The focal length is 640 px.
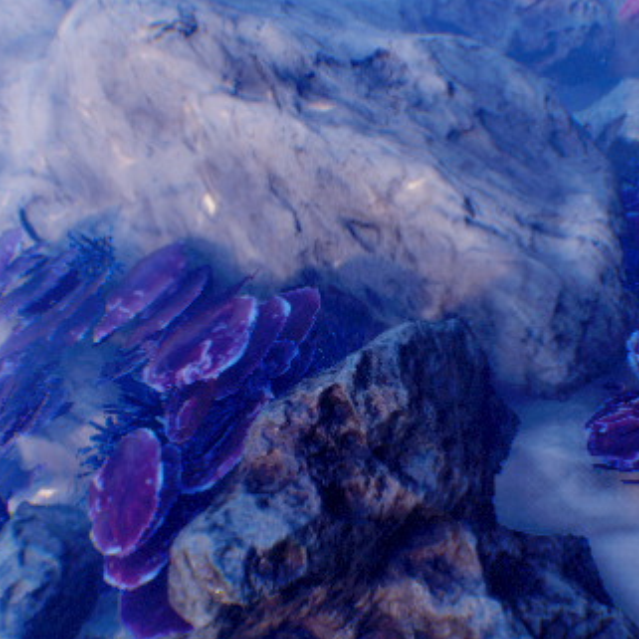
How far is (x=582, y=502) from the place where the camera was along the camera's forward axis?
12.9 feet

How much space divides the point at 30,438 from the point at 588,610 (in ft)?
18.3

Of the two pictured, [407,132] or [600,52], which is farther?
[600,52]

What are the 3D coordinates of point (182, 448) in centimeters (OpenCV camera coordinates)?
(-97, 94, 448)

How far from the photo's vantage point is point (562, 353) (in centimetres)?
451

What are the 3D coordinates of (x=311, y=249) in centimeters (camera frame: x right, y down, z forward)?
(-6, -55, 534)

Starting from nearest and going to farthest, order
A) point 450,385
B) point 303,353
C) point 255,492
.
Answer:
point 255,492 → point 450,385 → point 303,353

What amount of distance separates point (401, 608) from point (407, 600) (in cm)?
7

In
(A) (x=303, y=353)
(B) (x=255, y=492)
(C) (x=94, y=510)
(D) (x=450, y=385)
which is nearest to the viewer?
(B) (x=255, y=492)

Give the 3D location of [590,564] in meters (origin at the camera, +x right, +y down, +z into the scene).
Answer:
(1.62, 1.47, 3.63)

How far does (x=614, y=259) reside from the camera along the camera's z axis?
481 cm

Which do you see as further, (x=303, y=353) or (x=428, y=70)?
(x=428, y=70)

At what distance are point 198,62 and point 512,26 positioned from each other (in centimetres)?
434

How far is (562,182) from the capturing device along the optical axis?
5460mm

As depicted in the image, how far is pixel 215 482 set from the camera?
4.30 meters

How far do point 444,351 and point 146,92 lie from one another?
150 inches

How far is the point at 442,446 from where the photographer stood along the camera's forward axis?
3430 millimetres

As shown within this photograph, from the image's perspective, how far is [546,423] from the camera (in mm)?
4443

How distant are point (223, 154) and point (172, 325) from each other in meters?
1.52

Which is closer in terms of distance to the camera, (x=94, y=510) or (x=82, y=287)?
(x=94, y=510)

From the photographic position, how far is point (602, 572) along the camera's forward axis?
3591 millimetres

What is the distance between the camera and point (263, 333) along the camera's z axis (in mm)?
4350

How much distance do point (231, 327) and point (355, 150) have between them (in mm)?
1794
